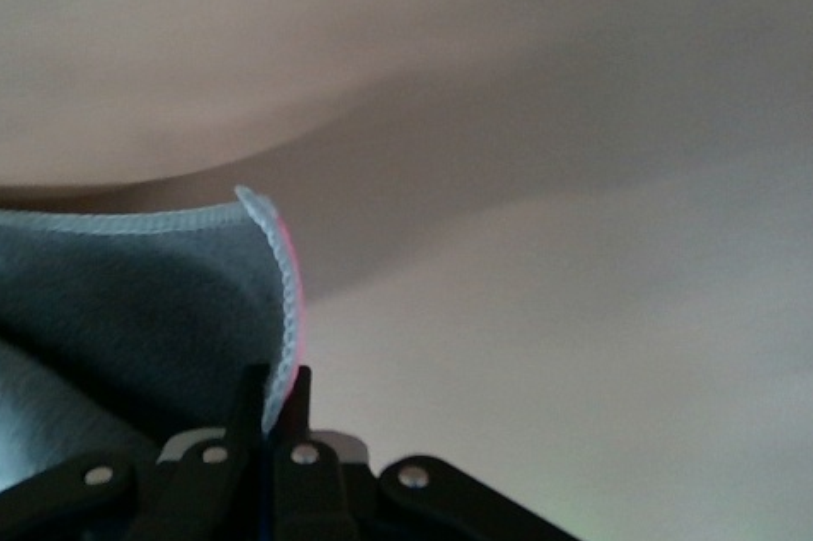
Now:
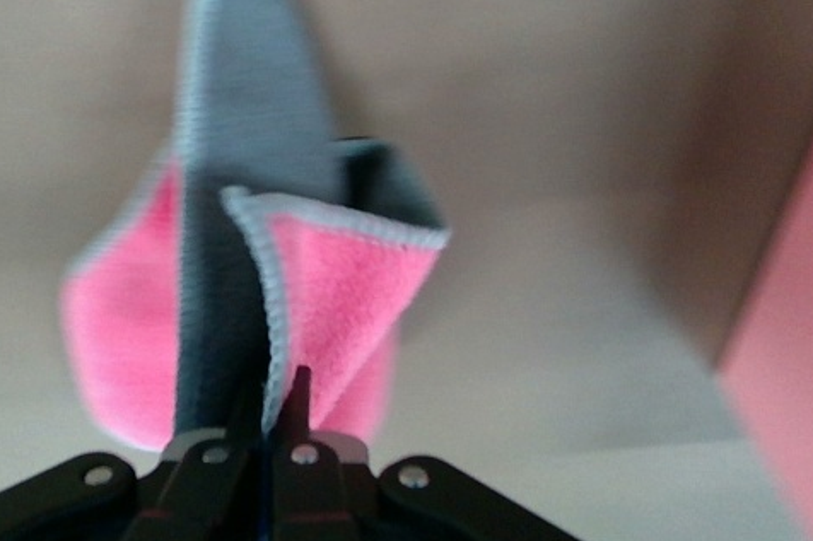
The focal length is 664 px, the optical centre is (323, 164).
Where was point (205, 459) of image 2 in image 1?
on the gripper
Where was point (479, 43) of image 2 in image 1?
out of view
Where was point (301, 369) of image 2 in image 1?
on the gripper
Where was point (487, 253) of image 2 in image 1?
[765, 135]
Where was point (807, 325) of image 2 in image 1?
out of view
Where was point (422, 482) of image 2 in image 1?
on the gripper
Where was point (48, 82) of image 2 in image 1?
out of view
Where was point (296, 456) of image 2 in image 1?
on the gripper
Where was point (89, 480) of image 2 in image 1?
on the gripper
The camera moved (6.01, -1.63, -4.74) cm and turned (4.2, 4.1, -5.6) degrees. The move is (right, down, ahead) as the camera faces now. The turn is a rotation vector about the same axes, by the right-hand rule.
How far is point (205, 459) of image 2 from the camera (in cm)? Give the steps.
Match in image 1: it moves with the camera, so can't triangulate
Estimated depth: about 11.5 cm
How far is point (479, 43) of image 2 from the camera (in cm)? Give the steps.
Match in image 1: out of view, so can't triangulate
Estimated depth: about 22.1 cm
